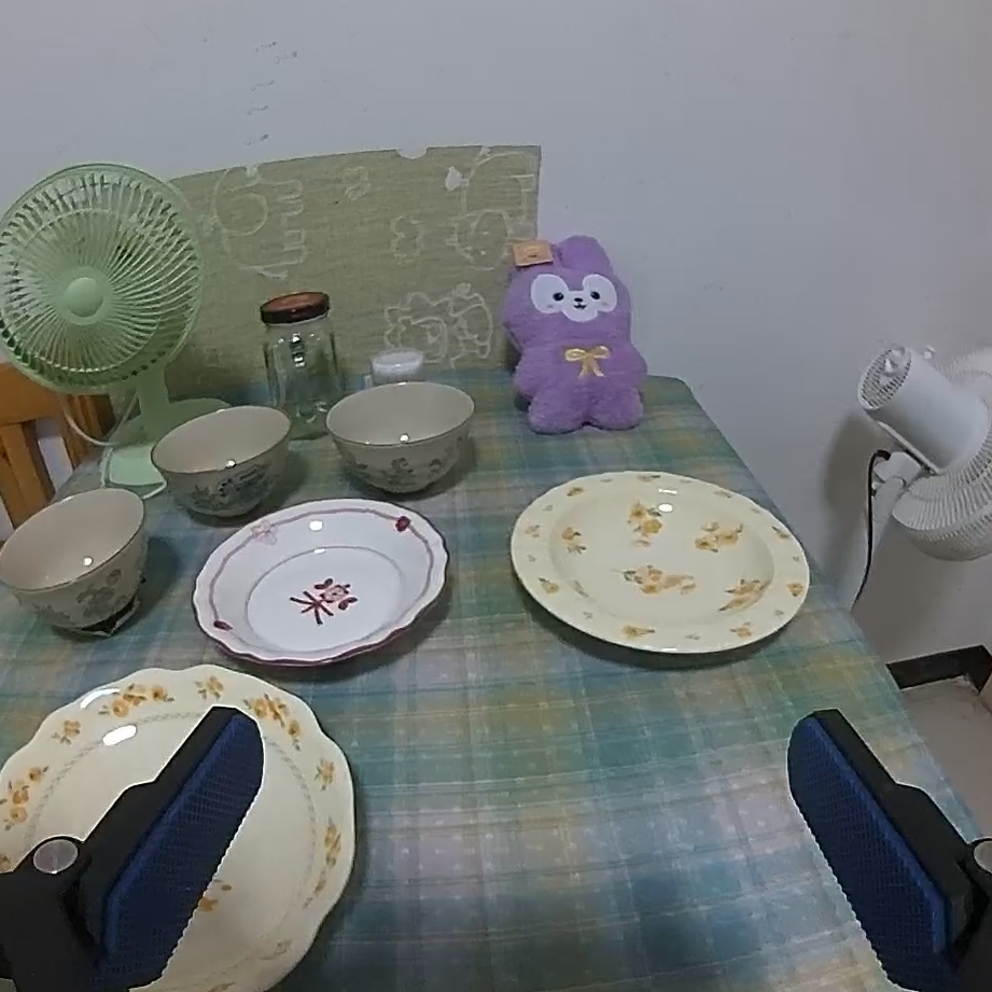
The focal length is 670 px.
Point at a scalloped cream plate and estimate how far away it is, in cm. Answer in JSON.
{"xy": [645, 560], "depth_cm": 48.2}
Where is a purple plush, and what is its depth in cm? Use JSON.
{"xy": [568, 312], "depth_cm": 64.5}
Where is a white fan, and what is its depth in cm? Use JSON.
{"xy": [980, 424], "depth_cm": 65.2}
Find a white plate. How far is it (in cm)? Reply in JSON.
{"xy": [322, 580], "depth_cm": 46.3}
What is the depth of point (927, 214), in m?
0.701
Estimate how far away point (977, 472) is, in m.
0.648
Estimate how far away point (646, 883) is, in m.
0.280
